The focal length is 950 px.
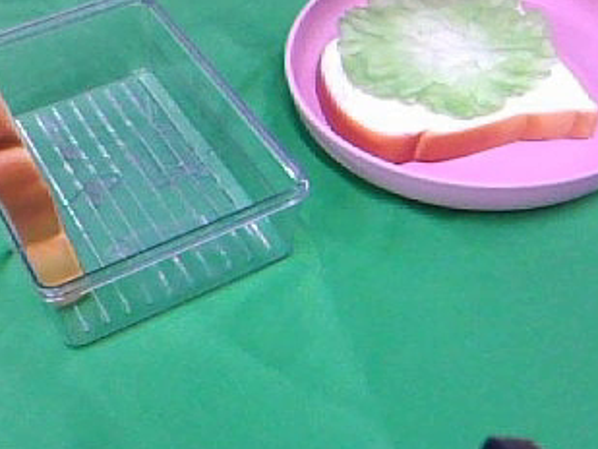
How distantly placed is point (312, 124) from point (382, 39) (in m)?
0.079

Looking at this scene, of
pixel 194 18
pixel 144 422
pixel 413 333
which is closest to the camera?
pixel 144 422

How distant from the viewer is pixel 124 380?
0.422 m

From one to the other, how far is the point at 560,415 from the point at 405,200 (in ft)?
0.455

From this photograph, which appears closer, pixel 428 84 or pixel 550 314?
pixel 550 314

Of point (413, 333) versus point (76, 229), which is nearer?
point (413, 333)

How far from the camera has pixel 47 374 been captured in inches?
16.69

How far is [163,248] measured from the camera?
0.417 meters

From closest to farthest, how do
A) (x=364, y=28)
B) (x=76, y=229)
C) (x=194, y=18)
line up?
1. (x=76, y=229)
2. (x=364, y=28)
3. (x=194, y=18)

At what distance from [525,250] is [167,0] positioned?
293 mm

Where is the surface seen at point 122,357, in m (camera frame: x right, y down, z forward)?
(-0.081, 0.061, 0.431)

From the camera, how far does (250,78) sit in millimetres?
569

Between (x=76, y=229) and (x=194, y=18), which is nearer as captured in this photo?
(x=76, y=229)

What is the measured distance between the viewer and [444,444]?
403 mm

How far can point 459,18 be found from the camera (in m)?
0.559

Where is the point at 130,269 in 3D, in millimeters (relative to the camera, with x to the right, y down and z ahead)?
(-74, 20, 414)

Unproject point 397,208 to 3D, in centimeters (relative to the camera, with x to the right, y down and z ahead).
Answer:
(5.0, -0.8, 49.6)

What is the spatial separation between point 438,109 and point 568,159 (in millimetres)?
74

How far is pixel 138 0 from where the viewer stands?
1.778 feet

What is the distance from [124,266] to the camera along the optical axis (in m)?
0.410

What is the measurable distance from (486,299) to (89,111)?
0.249 metres

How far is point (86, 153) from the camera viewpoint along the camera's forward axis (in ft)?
1.718

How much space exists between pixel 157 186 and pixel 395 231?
12.8cm
